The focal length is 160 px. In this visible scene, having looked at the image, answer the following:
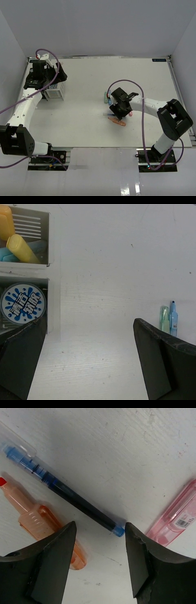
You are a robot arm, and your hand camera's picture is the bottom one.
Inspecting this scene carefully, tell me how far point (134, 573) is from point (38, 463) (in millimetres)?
100

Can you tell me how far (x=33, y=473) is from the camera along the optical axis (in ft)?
0.39

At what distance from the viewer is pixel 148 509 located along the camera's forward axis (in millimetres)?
142

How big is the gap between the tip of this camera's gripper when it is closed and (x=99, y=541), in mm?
23

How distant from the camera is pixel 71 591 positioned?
0.715ft

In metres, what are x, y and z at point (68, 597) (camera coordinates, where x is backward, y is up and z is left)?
(-0.226, -0.129, 0.042)

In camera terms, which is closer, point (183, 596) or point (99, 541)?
point (183, 596)

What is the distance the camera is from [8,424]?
10.3 cm

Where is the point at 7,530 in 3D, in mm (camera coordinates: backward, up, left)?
(-152, -23, 84)

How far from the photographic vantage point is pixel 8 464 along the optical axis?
4.63 inches

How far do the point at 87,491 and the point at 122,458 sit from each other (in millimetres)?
38

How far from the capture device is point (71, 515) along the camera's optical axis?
144mm

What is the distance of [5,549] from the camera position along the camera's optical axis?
0.548 feet

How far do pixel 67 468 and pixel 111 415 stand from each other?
0.05 metres

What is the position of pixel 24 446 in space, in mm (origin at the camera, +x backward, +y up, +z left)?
(-111, 40, 50)

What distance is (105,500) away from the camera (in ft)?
0.45

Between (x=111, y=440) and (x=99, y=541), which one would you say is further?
(x=99, y=541)

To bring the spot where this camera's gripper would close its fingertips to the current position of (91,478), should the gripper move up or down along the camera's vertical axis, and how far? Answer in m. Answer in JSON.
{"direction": "up", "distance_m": 0.040}

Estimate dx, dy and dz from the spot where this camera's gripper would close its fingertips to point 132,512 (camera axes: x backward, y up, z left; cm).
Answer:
(0.5, 1.3, -3.0)

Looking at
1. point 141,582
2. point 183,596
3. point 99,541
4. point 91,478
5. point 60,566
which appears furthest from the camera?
point 99,541

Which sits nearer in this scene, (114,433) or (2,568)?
(2,568)

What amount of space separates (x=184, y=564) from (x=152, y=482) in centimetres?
9.6

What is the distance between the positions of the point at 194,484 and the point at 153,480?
3.2cm

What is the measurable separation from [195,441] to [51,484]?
0.358 feet

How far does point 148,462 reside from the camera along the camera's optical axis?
118 millimetres

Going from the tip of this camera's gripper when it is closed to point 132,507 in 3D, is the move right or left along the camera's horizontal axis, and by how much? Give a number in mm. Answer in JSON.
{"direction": "right", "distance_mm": 28}

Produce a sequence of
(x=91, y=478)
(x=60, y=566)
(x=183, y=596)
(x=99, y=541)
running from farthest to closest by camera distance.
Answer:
(x=99, y=541) > (x=91, y=478) > (x=60, y=566) > (x=183, y=596)
